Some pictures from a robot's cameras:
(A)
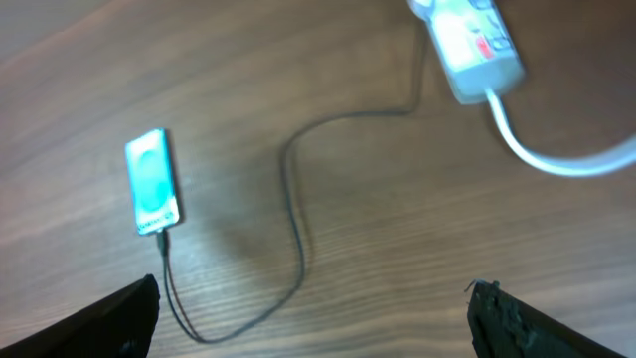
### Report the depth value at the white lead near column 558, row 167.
31.6 cm.

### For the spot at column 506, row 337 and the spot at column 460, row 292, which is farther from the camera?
The spot at column 460, row 292.

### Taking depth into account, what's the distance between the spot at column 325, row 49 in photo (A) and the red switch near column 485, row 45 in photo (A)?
19.0 cm.

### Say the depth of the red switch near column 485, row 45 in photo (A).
33.8 cm.

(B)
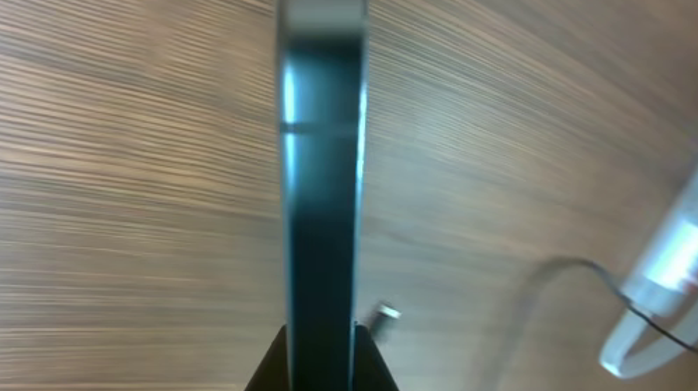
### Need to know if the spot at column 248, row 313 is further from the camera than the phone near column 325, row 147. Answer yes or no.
Yes.

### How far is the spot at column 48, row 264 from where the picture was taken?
21.4 cm.

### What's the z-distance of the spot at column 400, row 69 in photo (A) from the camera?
38.7 cm.

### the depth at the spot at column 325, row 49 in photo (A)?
42.4 cm.

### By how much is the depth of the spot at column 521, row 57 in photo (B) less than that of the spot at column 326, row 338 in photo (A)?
4.8 cm.

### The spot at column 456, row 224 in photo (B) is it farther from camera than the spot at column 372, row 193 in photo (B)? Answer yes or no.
Yes.

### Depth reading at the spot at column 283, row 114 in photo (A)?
42.2 cm.

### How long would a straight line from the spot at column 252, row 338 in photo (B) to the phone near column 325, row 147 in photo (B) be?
26.9 cm.

